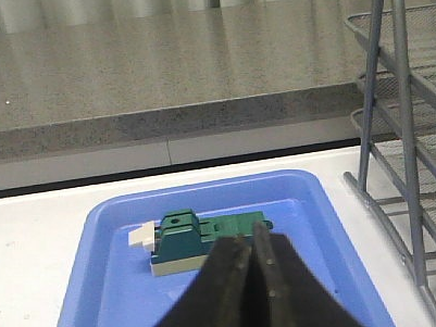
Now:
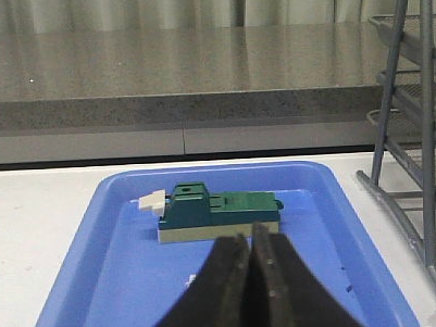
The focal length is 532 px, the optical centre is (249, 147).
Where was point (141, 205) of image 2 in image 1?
[132, 242]
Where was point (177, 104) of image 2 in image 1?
[159, 119]
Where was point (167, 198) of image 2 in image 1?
[157, 229]
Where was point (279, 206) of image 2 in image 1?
[269, 226]
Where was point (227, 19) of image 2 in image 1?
[202, 0]
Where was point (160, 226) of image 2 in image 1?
[152, 260]
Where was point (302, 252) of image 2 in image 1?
hidden
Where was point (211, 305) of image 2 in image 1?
on the gripper
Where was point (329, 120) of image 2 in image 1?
[313, 119]
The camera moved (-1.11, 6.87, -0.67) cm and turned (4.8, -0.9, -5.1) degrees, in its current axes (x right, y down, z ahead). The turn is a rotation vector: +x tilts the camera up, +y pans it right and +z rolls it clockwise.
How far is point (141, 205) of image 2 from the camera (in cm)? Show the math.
In image 1: (132, 242)
Lens distortion: small
Without the rotation = (132, 242) rotated by (-4.8, 0.9, 5.1) degrees = (129, 278)
Parallax in y = 278 - 205 = 73 px
Pixels from centre = 278 - 147 = 131 px
Depth = (focal length × move down - pixels from centre × move ahead) / parallax = (532 × 6.87 - 131 × (-0.67)) / 73 = (3654.84 - (-87.77)) / 73 = 3742.61 / 73 = 51.3 cm
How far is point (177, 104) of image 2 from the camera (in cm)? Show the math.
In image 1: (159, 119)
Lens distortion: small
Without the rotation = (159, 119) rotated by (-4.8, 0.9, 5.1) degrees = (169, 156)
Parallax in y = 156 - 104 = 52 px
Pixels from centre = 156 - 147 = 9 px
Depth = (focal length × move down - pixels from centre × move ahead) / parallax = (532 × 6.87 - 9 × (-0.67)) / 52 = (3654.84 - (-6.03)) / 52 = 3660.87 / 52 = 70.4 cm
